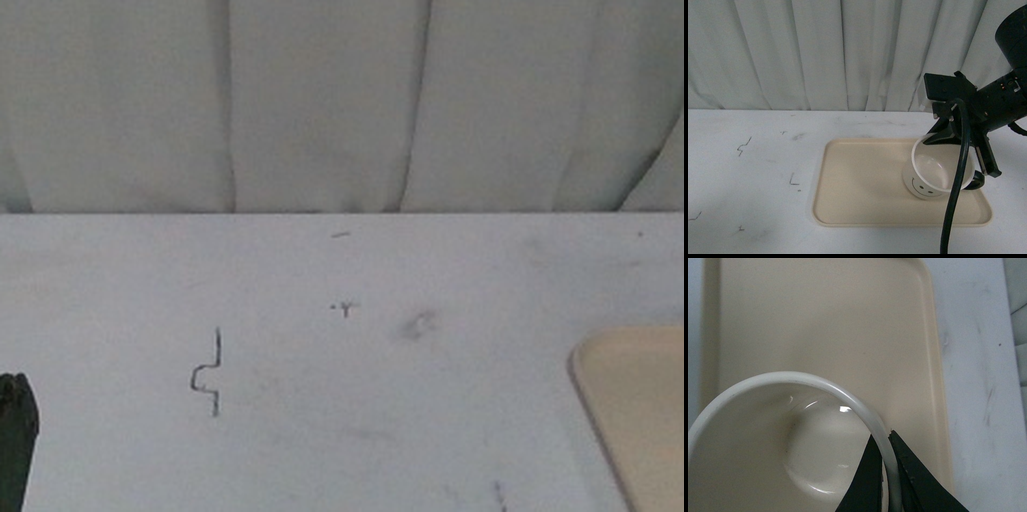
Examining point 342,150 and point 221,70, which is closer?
point 221,70

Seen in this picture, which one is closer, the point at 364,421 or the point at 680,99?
the point at 364,421

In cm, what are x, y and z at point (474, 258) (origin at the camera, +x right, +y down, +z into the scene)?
(8.8, 0.1, 58.3)

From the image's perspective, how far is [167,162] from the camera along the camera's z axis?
1.884 ft

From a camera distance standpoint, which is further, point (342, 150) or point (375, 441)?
point (342, 150)

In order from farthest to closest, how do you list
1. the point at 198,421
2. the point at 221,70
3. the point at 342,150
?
the point at 342,150 → the point at 221,70 → the point at 198,421

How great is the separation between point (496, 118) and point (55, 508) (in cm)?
35.4

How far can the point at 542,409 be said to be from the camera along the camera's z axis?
46.9 centimetres

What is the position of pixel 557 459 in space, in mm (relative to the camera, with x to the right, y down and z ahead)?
(106, 100, 441)

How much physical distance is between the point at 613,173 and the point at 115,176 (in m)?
0.346

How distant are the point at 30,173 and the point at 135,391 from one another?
19.7 centimetres

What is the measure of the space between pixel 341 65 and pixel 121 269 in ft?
0.630

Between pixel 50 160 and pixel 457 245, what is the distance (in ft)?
0.920

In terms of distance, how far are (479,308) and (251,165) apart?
176 mm

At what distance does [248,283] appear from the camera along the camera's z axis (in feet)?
1.799

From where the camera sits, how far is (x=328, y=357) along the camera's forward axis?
496 millimetres

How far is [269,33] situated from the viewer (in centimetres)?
51.0

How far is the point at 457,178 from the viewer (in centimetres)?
59.9

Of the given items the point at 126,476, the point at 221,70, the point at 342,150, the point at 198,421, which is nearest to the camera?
the point at 126,476

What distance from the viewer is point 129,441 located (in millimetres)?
437

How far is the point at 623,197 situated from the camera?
2.064ft

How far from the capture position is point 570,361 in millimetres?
500

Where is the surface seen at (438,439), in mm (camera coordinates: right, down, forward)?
(48, 93, 448)
